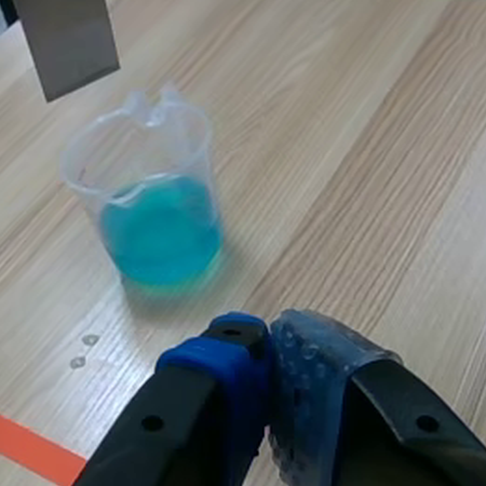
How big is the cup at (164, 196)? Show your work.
Actual size ≈ 11.6 cm
Endpoints: (113, 112), (207, 266)
Size in the image = √((207 - 113)² + (266 - 112)²) = 180 px
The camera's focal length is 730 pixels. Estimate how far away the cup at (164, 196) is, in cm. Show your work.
Distance = focal length · actual size / size in the image = 730 · 11.6 / 180 = 47.0 cm
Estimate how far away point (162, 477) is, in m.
0.082
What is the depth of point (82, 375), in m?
0.444
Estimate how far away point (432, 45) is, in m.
0.599
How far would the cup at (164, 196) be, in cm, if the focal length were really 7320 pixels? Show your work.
Distance = focal length · actual size / size in the image = 7320 · 11.6 / 180 = 471.7 cm
